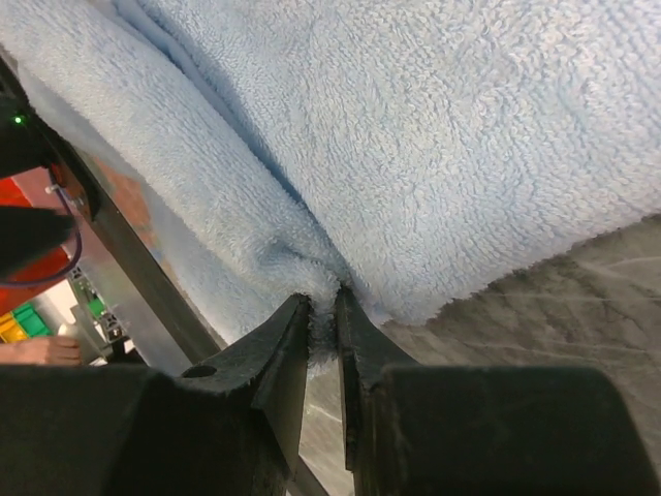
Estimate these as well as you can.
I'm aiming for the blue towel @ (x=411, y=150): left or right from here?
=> Right, judging by the image.
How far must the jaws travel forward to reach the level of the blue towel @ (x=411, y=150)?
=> That'd be 0.5 cm.
